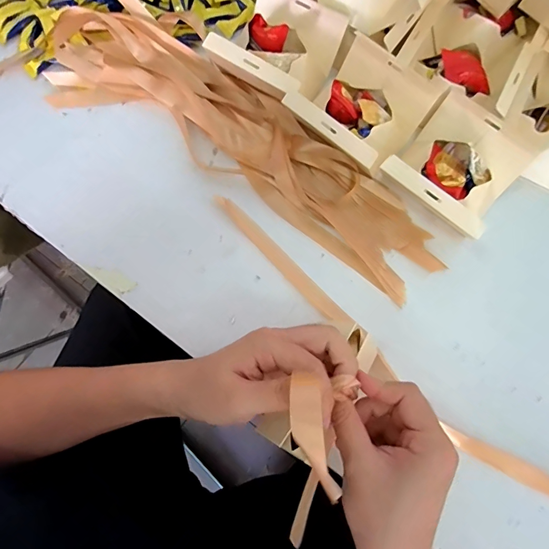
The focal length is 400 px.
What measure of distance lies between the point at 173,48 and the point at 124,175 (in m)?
0.18

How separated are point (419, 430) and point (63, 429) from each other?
30.4 centimetres

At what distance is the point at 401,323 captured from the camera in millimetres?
442

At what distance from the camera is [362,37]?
0.48 metres

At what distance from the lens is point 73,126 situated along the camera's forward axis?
1.619 ft

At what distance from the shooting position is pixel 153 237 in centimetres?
45.3

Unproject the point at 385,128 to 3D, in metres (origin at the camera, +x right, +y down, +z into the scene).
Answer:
(0.129, -0.169, 0.459)

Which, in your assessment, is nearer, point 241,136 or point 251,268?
point 251,268

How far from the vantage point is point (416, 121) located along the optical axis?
490mm

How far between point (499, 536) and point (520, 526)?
0.92 inches

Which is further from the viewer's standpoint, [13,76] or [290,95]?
[13,76]

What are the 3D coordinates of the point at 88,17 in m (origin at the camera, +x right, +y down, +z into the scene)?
(-0.234, -0.324, 0.498)

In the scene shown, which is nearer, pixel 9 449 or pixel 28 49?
pixel 9 449

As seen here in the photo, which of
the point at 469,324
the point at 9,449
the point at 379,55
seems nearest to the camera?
the point at 9,449

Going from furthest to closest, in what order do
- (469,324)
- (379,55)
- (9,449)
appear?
(379,55), (469,324), (9,449)

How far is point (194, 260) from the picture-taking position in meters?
0.45

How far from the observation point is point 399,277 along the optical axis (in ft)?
1.50

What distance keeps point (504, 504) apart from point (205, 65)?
60.1 centimetres

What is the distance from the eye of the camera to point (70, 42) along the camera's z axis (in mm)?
505

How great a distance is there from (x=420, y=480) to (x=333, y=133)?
343 mm

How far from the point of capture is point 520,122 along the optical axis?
0.48 metres

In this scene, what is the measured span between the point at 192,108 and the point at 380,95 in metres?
0.24

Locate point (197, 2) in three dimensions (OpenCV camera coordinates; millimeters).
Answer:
(-108, -383, 557)
